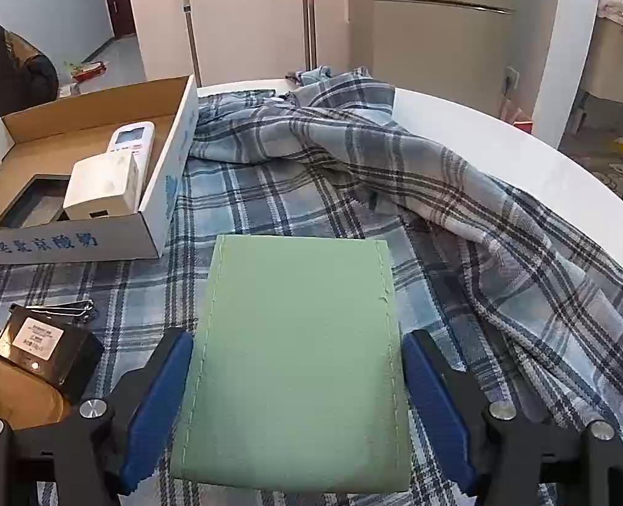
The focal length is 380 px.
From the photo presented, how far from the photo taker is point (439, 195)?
206 mm

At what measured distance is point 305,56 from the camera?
1303mm

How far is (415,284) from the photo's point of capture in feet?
0.65

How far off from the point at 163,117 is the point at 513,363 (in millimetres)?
342

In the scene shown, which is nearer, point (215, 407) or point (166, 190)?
point (215, 407)

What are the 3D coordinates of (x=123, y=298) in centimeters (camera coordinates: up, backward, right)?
(-2.7, -19.5, -10.7)

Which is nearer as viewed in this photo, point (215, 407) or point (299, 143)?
point (215, 407)

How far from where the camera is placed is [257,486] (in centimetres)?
8.9

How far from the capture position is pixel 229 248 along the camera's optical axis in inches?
5.62

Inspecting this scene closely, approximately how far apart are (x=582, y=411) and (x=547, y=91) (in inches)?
63.82

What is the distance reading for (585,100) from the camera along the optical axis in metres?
1.62

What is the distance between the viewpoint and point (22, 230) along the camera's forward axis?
0.594ft

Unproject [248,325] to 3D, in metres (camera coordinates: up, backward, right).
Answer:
(-0.024, -0.122, -0.021)

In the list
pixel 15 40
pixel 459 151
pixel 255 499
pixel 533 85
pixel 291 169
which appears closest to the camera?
pixel 255 499

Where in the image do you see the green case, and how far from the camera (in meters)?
(296, 367), 0.113 meters

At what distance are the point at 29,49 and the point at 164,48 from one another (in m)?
0.61

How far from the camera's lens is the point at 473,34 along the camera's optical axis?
3.378 ft

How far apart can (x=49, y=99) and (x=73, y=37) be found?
2305 mm
